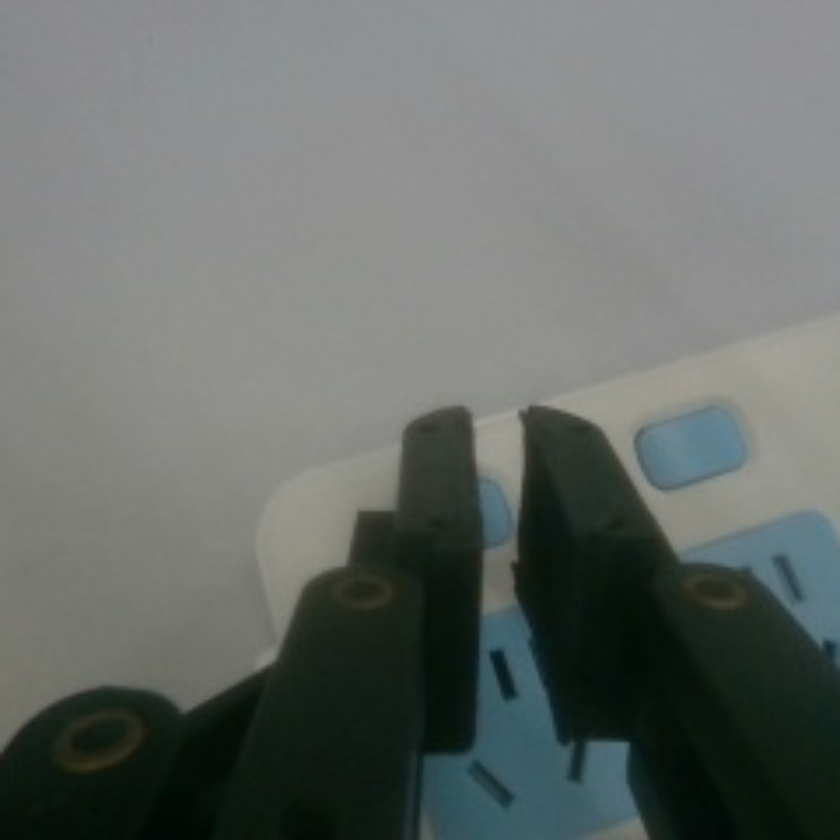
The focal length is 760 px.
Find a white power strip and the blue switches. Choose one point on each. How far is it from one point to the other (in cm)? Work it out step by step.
White power strip: at (810, 488), depth ≈ 12.8 cm
Blue switches: at (691, 442), depth ≈ 13.0 cm
Gap across the image ≈ 2.1 cm
Depth gap = 13.0 - 12.8 = 0.2 cm
Distance = sqrt(gap across the image^2 + depth gap^2) = sqrt(2.1^2 + 0.2^2) = 2.1 cm
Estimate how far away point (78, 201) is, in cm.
17.6
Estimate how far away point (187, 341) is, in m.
0.166
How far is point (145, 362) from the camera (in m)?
0.164
